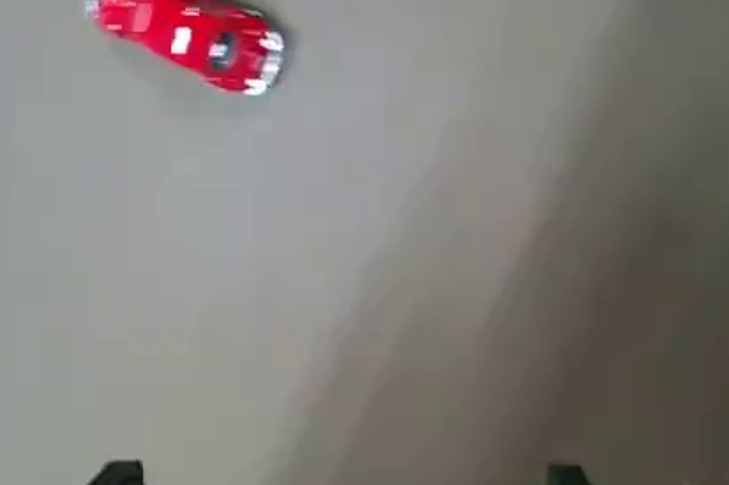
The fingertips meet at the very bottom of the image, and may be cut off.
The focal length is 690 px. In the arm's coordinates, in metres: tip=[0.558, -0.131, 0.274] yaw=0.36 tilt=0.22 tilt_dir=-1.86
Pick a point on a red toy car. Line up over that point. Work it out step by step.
Red toy car: pixel (187, 20)
Where the gripper would land: (439, 204)
Offset right in the image ≈ -0.136 m
Offset up in the image ≈ 0.108 m
Image right, in the arm's axes = (cos(yaw), sin(yaw)) = (cos(0.36), sin(0.36)) = (0.936, 0.352)
Image up, in the arm's axes = (-sin(yaw), cos(yaw)) = (-0.352, 0.936)
Move = offset right × image right + offset up × image up = -0.136 × (0.936, 0.352) + 0.108 × (-0.352, 0.936) = (-0.165, 0.053) m
Goal = tip + move = (0.558, -0.131) + (-0.165, 0.053) = (0.393, -0.078) m
Length of the move = √((-0.165)² + 0.053²) = 0.173 m
Lined up before the move (within 0.02 m)? 0.173 ≥ 0.02, so no
